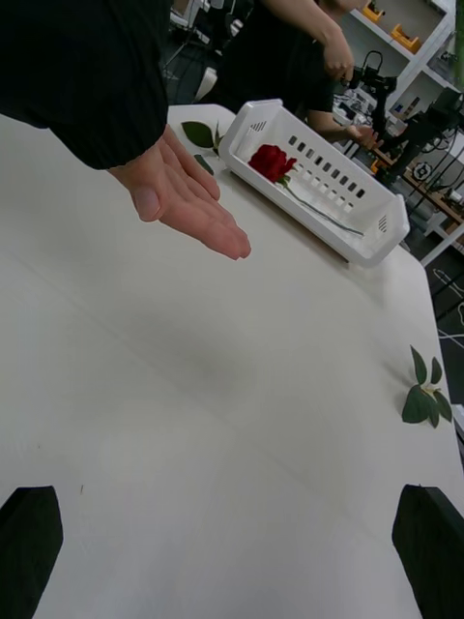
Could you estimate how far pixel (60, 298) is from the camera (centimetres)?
Around 32.1 cm.
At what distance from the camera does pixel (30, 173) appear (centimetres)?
41.1 cm, roughly.
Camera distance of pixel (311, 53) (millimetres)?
1296 mm, roughly.
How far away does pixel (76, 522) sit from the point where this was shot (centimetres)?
The camera is 22.0 cm from pixel (76, 522).
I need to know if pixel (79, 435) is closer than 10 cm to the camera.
No
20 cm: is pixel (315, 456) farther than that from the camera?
Yes
